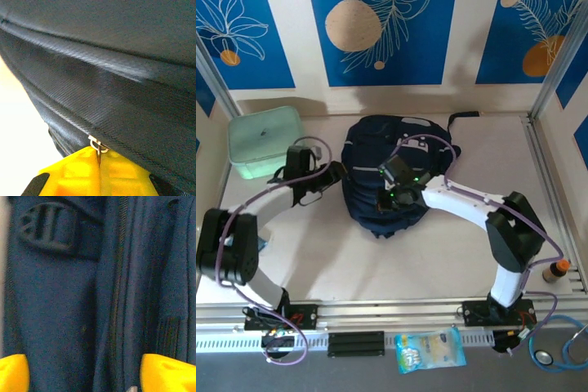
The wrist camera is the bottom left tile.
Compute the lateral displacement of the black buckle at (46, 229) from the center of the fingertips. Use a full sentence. Lining my fingers up with the black buckle at (46, 229) takes a sideways move of 2.6 cm left.
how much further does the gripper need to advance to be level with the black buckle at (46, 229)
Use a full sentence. The black buckle at (46, 229) lies ahead of the gripper tips, along the gripper axis, by 9.2 cm.
